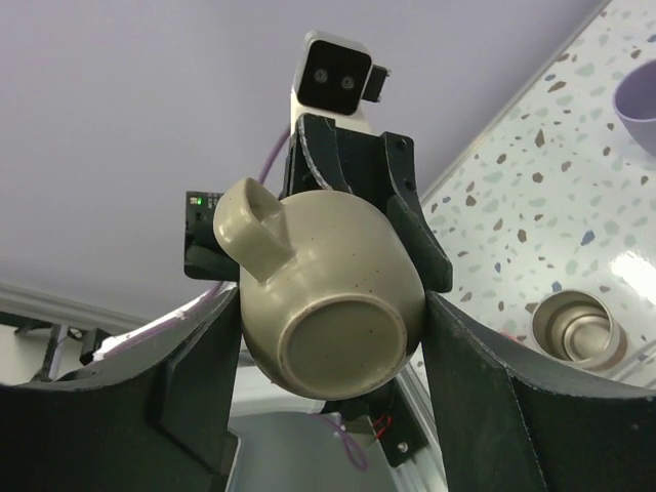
1. Estimate, in the real 3D scene, the distance from the lavender tumbler at (633, 99) to the beige cup at (333, 304). In cm, please. Return JSON.
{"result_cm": 51.1}
2. What width must the gripper clear to close on the beige cup at (333, 304) (cm)? Return JSON.
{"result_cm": 5.4}
3. Looking at this photo, what's the depth of the beige cup at (333, 304) (cm)? Return JSON.
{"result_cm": 11.2}
